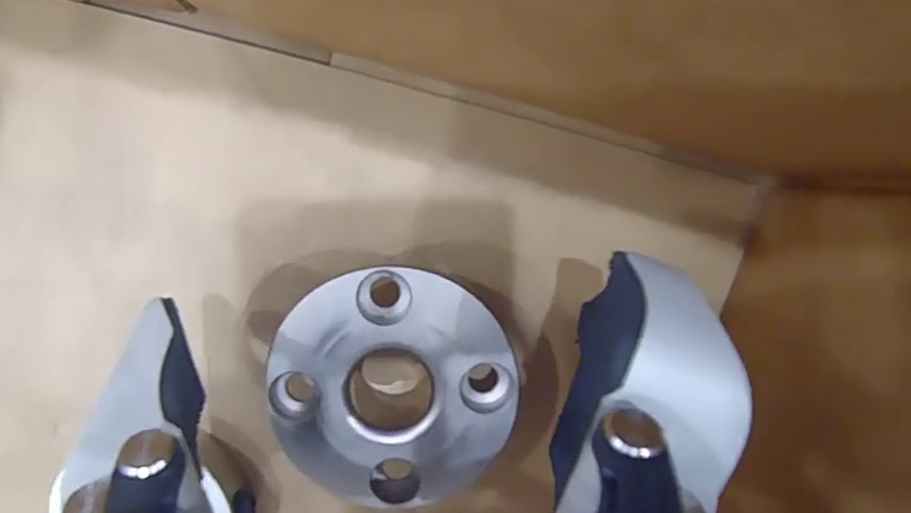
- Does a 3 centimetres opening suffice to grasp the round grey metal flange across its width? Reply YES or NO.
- NO.
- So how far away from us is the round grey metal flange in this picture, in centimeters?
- 13.5 centimetres.
